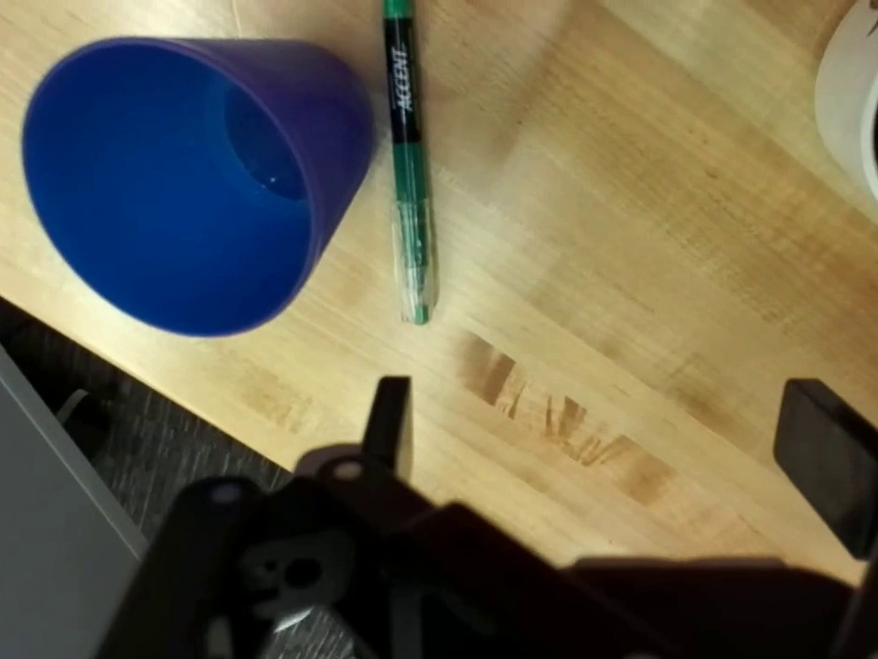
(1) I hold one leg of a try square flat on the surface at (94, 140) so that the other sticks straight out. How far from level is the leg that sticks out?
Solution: 6 degrees
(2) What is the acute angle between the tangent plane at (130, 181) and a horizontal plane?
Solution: 87 degrees
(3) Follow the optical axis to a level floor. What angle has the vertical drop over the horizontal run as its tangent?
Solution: 59 degrees
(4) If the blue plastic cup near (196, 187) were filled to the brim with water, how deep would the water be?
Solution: 9.3 centimetres
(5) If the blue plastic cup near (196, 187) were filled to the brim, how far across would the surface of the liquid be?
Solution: 7.6 centimetres
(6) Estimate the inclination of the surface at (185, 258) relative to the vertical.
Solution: 6 degrees
